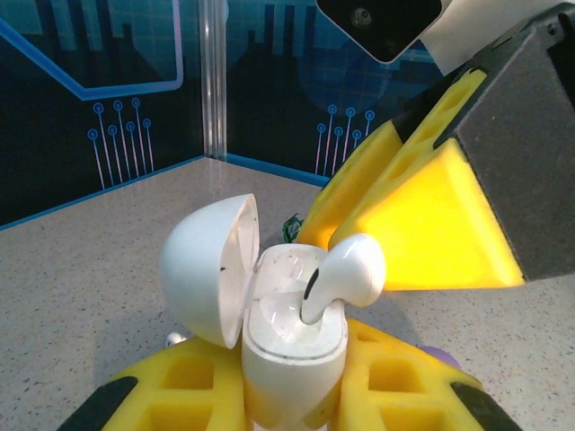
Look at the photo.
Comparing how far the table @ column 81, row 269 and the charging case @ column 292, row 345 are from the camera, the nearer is the charging case.
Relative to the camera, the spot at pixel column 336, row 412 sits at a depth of 0.063m.
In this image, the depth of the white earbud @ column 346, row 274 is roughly 0.064m.
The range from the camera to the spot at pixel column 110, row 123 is 0.590m.
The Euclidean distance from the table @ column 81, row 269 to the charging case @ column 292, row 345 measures 0.403m.
